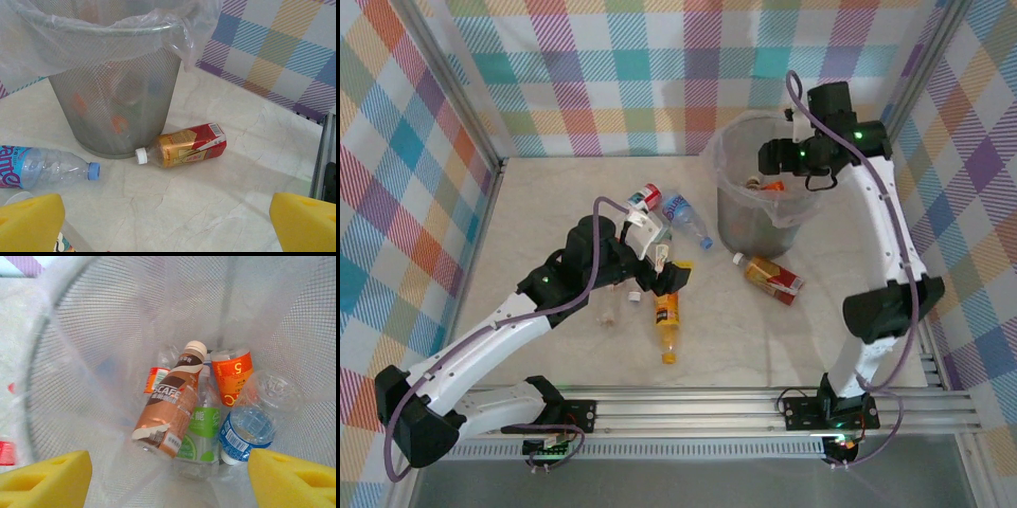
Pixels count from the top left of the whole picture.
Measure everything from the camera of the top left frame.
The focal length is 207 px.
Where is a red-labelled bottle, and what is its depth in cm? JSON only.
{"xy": [184, 146], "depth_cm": 39.2}
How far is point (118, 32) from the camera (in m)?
0.211
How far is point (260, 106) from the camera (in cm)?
60.2
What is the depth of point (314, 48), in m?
0.553
